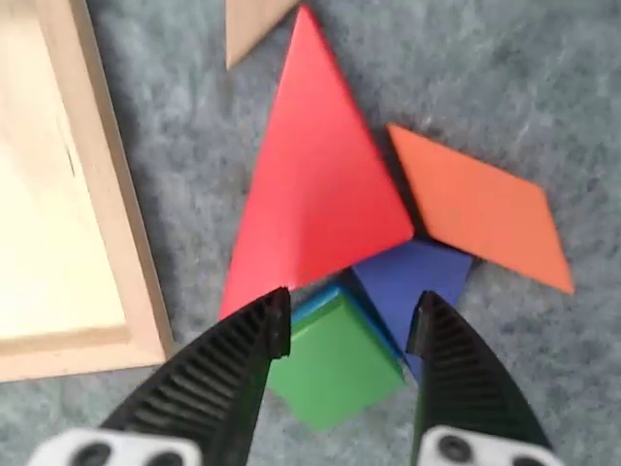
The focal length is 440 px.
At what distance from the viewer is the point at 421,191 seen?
130 mm

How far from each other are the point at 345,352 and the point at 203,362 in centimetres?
5.6

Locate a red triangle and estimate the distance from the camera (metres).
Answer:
[315,194], 0.128 metres

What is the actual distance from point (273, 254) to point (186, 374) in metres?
0.052

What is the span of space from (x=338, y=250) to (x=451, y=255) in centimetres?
3.5

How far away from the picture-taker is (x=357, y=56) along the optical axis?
12.5 centimetres

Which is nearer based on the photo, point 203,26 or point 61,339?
point 203,26

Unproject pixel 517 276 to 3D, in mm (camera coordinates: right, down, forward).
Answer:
(69, 16, 143)

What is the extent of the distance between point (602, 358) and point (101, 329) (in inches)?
6.78

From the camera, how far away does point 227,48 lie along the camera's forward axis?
4.91 inches

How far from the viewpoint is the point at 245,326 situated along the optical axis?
0.105 metres

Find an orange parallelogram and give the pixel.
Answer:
(480,215)

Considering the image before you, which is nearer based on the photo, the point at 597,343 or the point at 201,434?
the point at 201,434

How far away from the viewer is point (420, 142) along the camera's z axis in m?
0.126

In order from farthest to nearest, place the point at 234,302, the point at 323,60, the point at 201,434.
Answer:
the point at 234,302 > the point at 323,60 > the point at 201,434

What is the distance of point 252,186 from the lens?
0.131 metres

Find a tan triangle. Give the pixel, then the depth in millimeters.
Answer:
[250, 23], 121 millimeters

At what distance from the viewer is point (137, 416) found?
7.9 centimetres

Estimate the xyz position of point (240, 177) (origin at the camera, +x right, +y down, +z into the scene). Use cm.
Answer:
(-2.0, -1.6, 13.7)

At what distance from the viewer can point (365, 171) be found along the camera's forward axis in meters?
0.125
